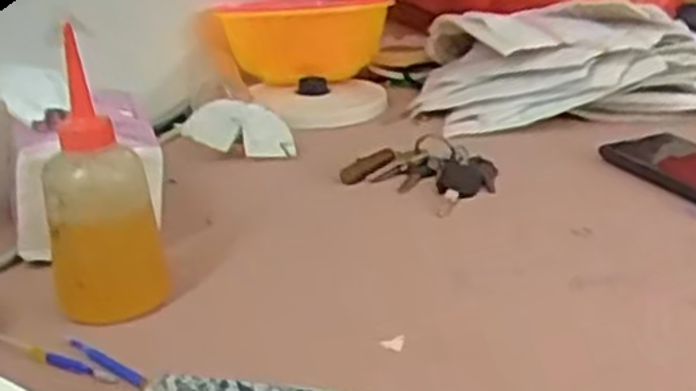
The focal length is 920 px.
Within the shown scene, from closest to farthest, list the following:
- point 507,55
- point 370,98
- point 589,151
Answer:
point 589,151 → point 507,55 → point 370,98

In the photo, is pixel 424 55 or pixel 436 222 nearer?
pixel 436 222

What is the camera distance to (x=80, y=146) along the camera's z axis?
52.4 cm

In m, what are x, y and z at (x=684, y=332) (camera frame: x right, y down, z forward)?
(0.185, 0.075, 0.502)

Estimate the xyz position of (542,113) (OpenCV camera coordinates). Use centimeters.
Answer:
(17.7, -7.5, 83.6)

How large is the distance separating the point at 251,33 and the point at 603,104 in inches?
14.18

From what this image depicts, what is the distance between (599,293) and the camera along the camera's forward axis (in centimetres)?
54.6

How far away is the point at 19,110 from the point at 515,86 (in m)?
0.445

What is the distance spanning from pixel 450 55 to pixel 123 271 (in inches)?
23.06

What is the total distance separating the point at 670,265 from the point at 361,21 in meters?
0.479

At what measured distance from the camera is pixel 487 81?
0.875 metres

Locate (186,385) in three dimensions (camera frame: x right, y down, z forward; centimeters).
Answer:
(-7.1, 8.3, 40.7)

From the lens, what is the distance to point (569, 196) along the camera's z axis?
0.687 metres

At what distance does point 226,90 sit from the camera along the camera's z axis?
86.8cm

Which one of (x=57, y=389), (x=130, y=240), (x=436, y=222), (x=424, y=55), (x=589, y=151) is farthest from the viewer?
(x=424, y=55)

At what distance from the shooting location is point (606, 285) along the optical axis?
21.84 inches

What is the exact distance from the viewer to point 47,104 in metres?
0.584

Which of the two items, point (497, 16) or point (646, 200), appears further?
point (497, 16)

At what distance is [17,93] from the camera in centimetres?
58.8

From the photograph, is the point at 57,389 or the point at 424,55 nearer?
the point at 57,389

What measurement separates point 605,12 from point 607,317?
17.70 inches

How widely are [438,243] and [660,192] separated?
19.0cm

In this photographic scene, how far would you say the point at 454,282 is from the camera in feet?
1.845
